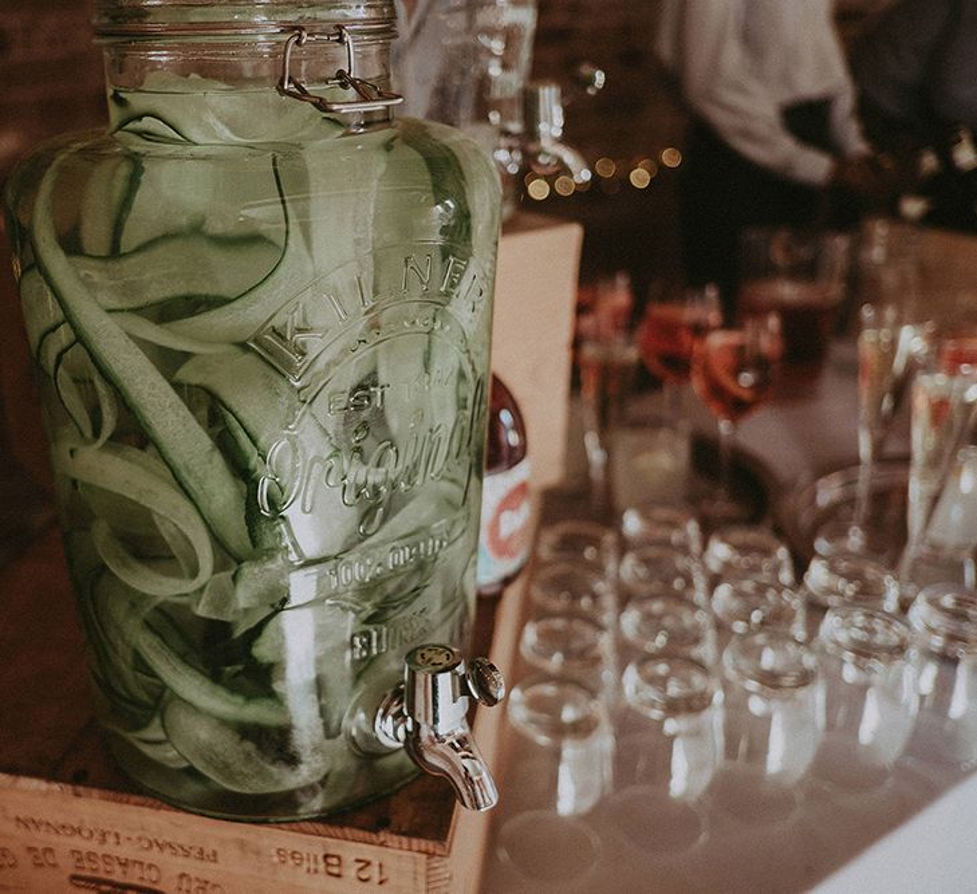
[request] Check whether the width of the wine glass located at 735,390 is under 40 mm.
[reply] no
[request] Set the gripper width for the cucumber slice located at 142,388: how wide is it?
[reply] 21 mm
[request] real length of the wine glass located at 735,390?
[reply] 172 mm
